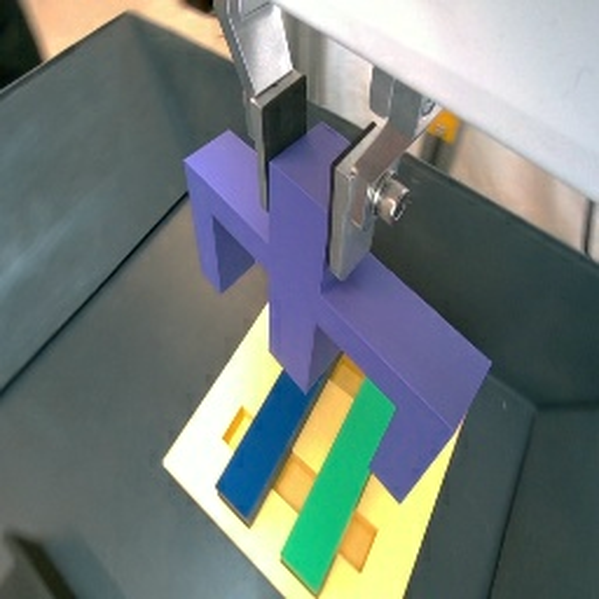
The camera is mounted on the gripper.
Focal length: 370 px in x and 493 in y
Need the closer of the surface at <574, 462> and the surface at <303, 214> to the camera.
Answer: The surface at <303, 214>
For the surface at <497, 508> and the surface at <300, 136>, whose distance to the camera is larger?
Answer: The surface at <497, 508>
So is the surface at <45, 197> further from the camera than 110 centimeters, would you say?
Answer: Nope
I want to know how far the surface at <445, 551> is from the camera.
Answer: Approx. 36.7 centimeters
How far is the surface at <504, 508> from where the picture was taken?
Answer: Approx. 38.3 centimeters
